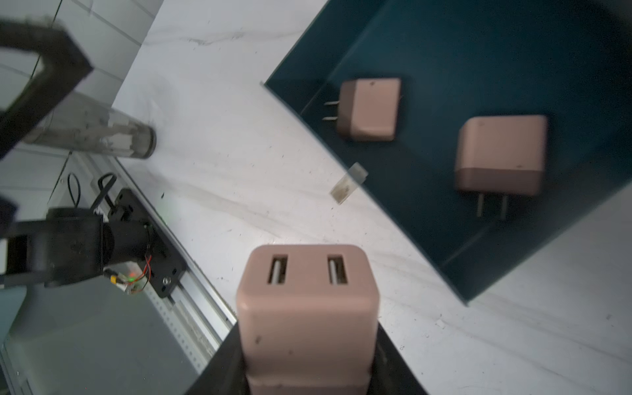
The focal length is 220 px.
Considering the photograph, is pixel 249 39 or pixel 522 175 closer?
pixel 522 175

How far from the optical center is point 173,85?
0.389 meters

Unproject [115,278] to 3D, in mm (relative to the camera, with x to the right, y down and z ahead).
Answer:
(-323, 127, 370)

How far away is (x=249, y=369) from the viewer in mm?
63

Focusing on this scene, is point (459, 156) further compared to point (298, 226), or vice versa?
point (298, 226)

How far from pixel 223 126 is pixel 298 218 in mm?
183

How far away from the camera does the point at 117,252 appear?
1.047 ft

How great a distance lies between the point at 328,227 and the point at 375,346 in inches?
8.33

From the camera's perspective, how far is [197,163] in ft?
1.174

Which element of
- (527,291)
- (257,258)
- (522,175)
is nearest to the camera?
(257,258)

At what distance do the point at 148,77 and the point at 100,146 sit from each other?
0.163 m

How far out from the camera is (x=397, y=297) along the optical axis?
24.6 centimetres

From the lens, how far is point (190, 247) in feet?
1.156

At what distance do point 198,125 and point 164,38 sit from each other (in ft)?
0.626

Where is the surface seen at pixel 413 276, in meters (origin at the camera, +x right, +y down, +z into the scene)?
(0.116, 0.081, 0.241)

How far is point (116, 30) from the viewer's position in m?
0.421

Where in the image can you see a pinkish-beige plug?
[308,300]

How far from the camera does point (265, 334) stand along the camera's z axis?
0.060m
